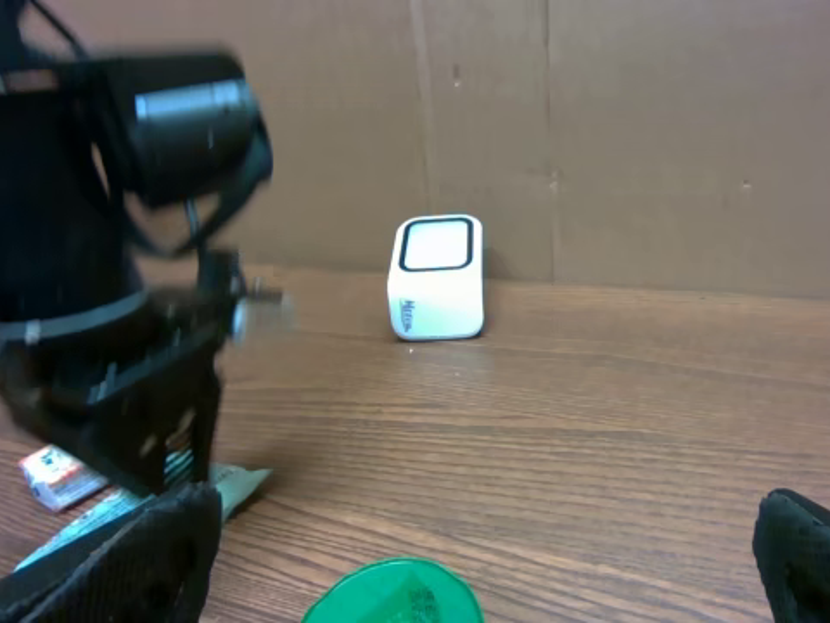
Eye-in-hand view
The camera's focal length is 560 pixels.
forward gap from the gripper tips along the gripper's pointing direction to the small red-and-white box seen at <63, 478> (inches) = 8.1
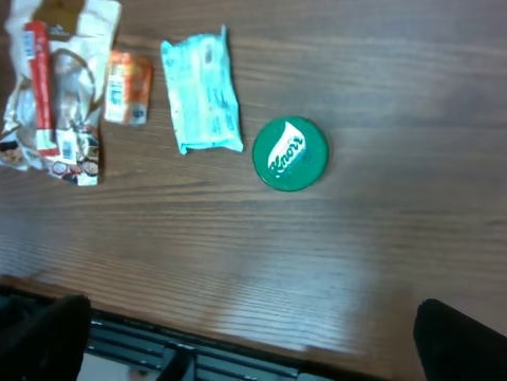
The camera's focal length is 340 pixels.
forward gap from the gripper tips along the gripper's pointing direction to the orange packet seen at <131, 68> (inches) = 12.1
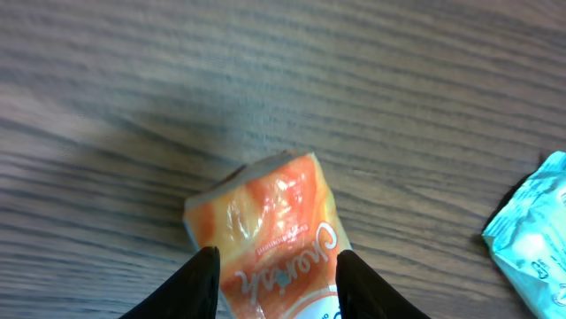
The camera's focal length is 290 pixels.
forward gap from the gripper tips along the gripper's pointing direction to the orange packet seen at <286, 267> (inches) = 0.3
